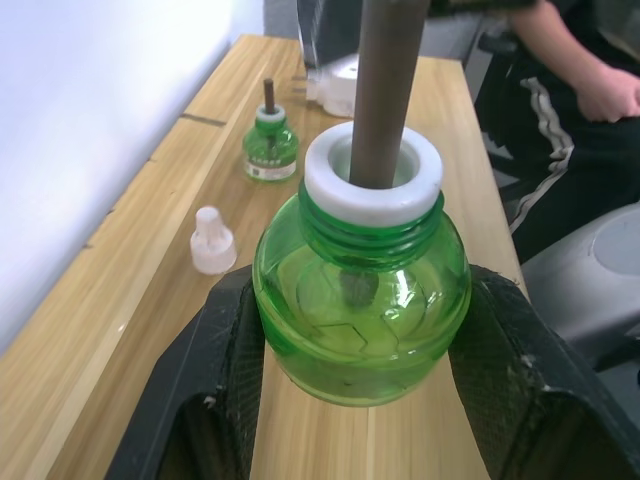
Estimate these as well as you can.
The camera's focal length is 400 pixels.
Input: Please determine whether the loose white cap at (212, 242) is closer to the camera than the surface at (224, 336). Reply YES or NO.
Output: NO
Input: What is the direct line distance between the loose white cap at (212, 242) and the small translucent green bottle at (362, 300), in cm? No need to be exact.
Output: 17
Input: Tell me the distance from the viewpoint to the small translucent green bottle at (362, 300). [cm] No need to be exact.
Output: 7
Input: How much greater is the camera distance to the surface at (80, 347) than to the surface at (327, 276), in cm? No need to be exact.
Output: 15
